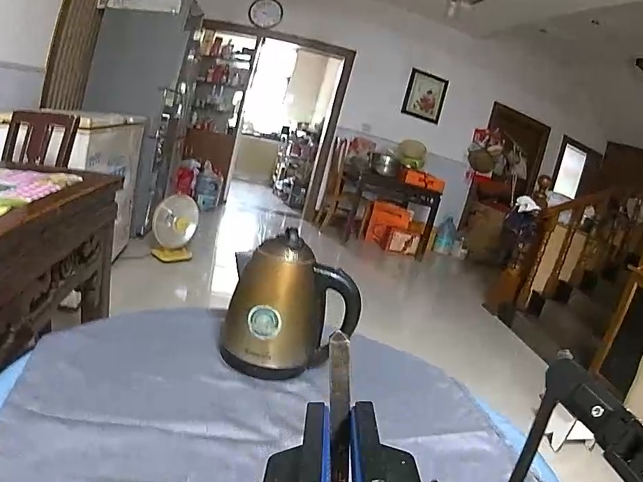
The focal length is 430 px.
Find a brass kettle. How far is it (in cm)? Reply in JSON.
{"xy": [281, 314], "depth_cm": 64.9}
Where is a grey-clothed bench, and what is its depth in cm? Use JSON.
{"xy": [110, 440], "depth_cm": 45.6}
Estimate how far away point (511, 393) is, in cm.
218.0
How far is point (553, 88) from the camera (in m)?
4.575
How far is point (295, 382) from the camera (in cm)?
69.2
